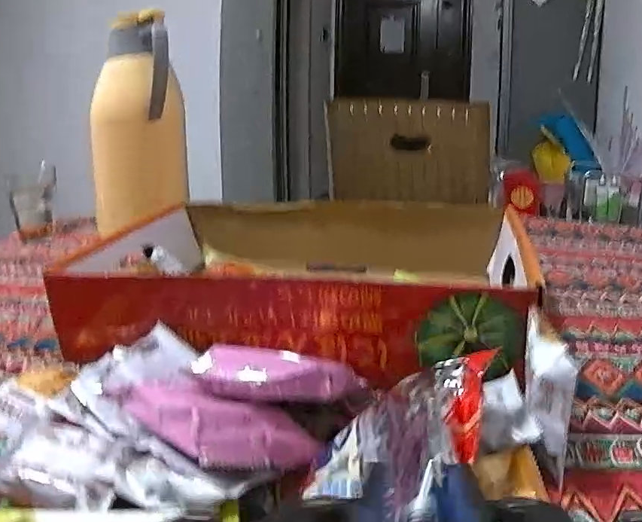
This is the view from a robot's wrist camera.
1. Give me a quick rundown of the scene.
An open red cardboard box sits on a patterned tablecloth, with a pile of shiny wrapped packets in front of it, some pink and some silvery. A tall peach-coloured jug with a grey handle stands behind it on the left. Further back there's a brown cardboard panel with a hand hole, a dark door and some clutter on the right.
2. Give the 3D distance separating the open orange cardboard box at <299, 321> and the surface at <9, 368>. Answer in a sentence.
Taking depth into account, the open orange cardboard box at <299, 321> and the surface at <9, 368> are 0.24 meters apart.
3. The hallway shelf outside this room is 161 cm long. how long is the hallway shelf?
The hallway shelf is 161 cm long.
4. how much further is the surface at <252, 179> than the surface at <9, 368> from the cam
Answer in a sentence.
The surface at <252, 179> sits deeper in the scene than the surface at <9, 368>, by 3.08 meters.
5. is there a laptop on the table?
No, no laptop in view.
